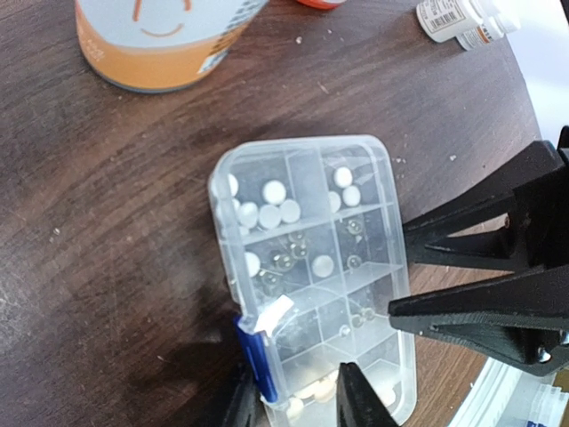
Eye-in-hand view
### How far the fingers are from the pill box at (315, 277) (mm)?
37

### pointing at the orange-and-white bottle at (145, 44): required horizontal and vertical move
(Unit: mm)
35 left, 101 up

